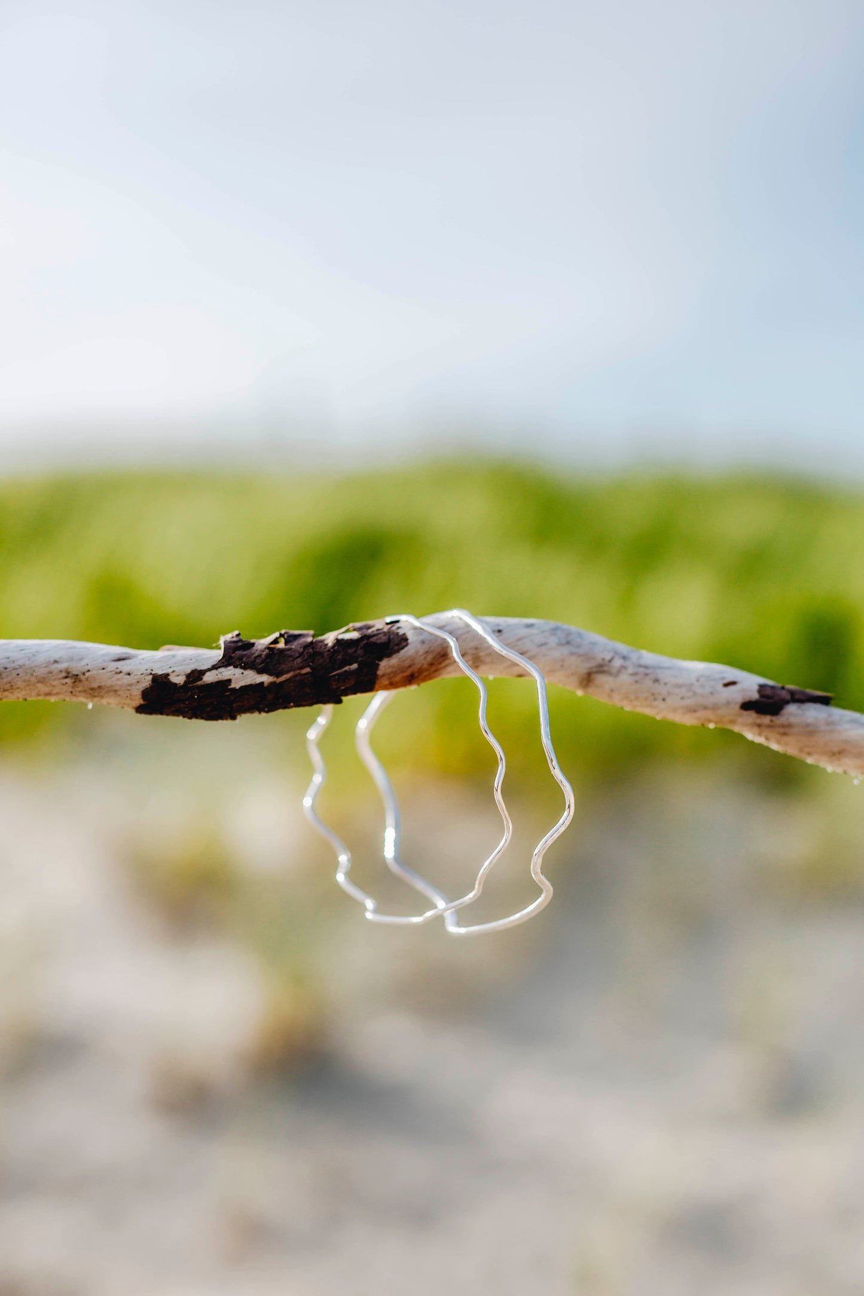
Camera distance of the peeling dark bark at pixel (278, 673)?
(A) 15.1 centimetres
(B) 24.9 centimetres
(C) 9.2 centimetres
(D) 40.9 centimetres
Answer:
(A)
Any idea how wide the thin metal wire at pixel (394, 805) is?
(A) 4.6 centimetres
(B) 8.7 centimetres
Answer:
(A)
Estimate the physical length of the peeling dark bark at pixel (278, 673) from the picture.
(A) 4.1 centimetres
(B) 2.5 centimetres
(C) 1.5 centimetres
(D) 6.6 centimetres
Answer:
(A)
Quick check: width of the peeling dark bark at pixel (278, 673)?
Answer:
1.1 centimetres
